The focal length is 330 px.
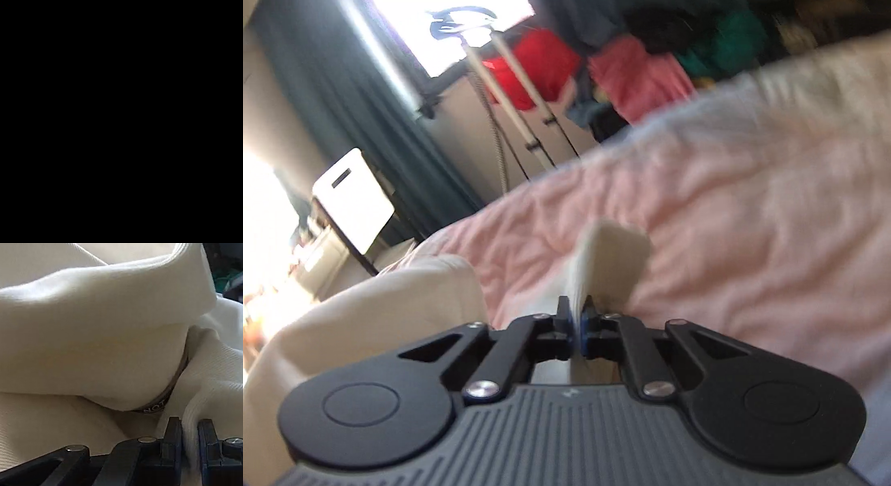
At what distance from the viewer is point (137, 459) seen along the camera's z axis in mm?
91

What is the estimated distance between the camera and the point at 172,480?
0.10 m

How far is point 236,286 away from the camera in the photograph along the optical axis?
0.973ft

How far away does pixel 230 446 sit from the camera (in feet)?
0.32
